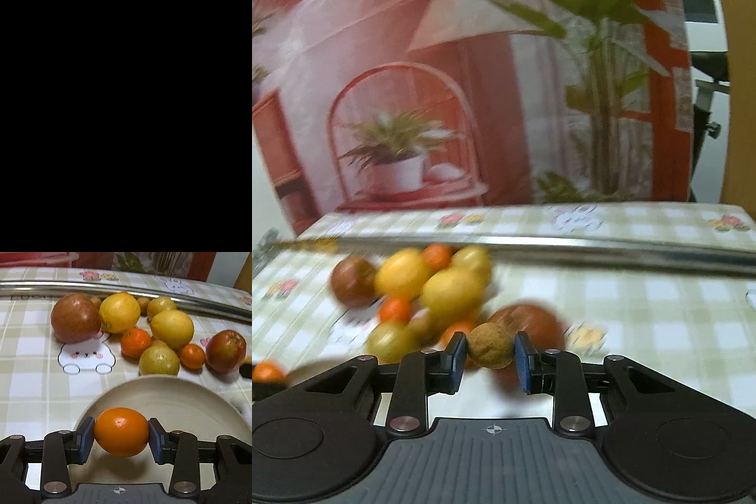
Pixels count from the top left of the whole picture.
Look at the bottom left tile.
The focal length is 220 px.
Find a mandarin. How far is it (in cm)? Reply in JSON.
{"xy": [121, 432], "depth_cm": 12.7}
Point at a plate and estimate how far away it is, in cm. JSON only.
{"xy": [183, 395], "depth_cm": 23.7}
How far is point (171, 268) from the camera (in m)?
0.71
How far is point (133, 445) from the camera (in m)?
0.13
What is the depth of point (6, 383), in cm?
21.8
